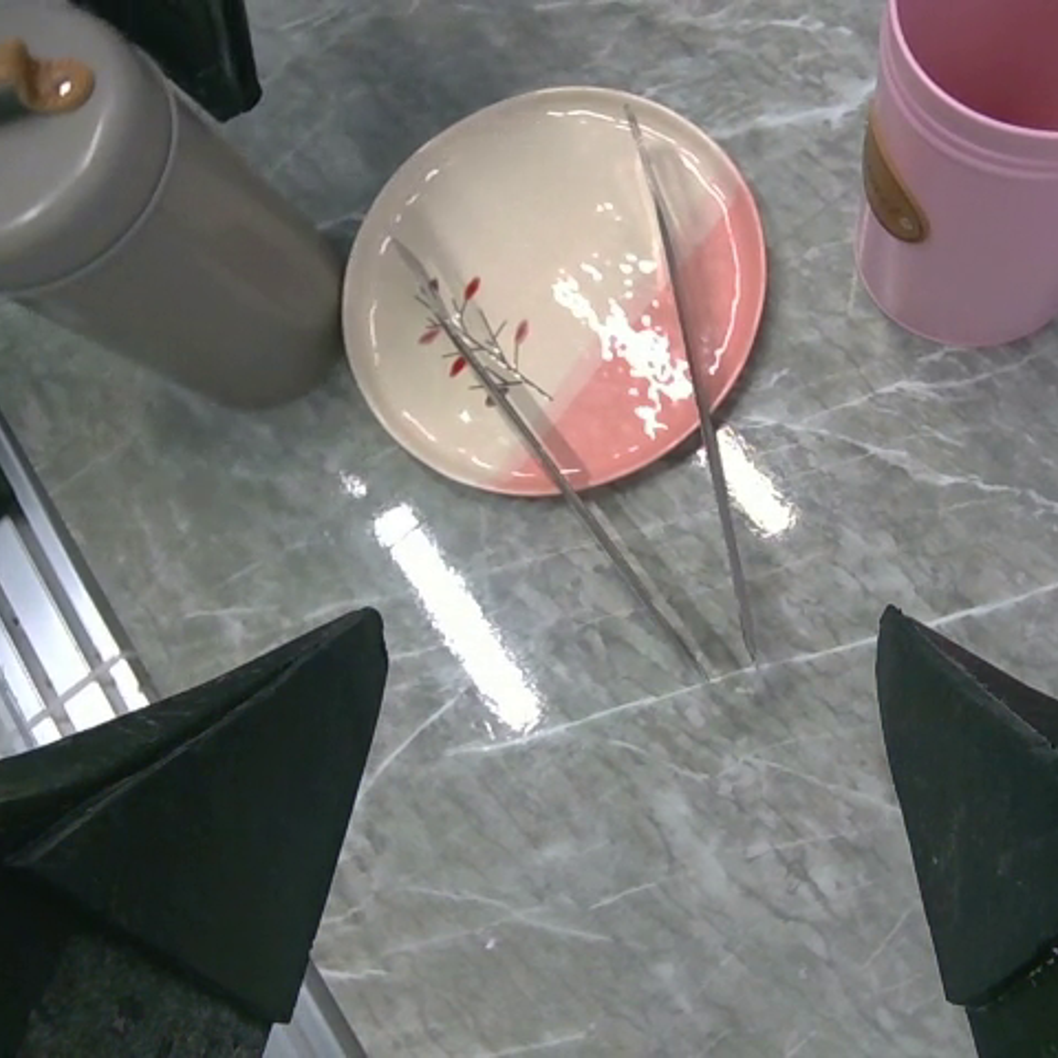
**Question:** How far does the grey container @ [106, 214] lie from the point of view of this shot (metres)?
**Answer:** 0.29 metres.

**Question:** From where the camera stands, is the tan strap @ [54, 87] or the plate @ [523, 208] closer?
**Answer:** The tan strap.

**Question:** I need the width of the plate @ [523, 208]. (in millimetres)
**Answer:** 209 millimetres.

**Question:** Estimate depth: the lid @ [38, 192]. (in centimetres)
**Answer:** 29 centimetres.

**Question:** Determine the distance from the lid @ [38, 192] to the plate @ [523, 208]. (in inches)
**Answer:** 8 inches.

